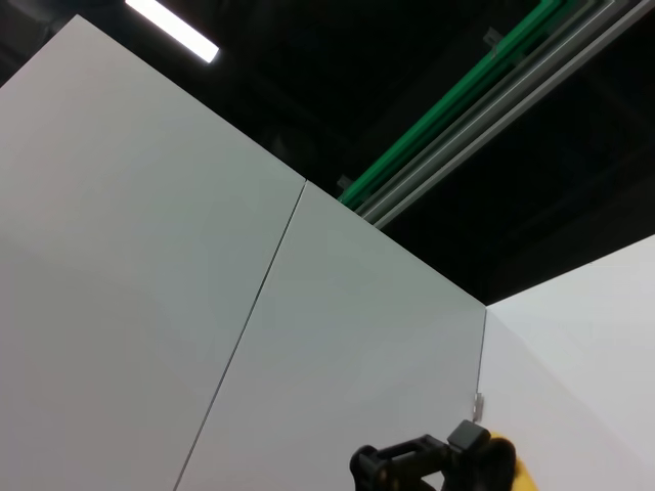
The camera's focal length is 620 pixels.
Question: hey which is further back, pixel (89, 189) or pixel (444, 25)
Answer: pixel (444, 25)

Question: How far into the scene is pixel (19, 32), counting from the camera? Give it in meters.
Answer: 2.06

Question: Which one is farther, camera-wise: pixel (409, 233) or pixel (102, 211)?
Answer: pixel (409, 233)

